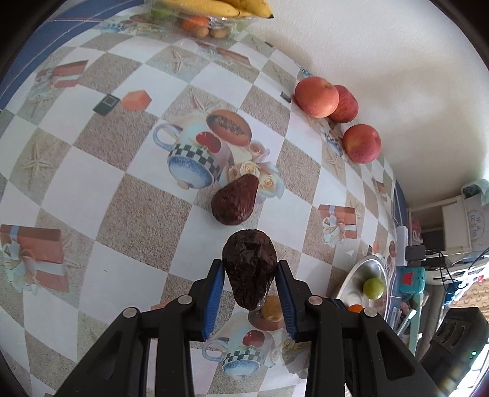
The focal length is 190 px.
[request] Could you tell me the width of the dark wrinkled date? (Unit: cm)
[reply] 3.2cm
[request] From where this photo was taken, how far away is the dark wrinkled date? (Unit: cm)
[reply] 10.5cm
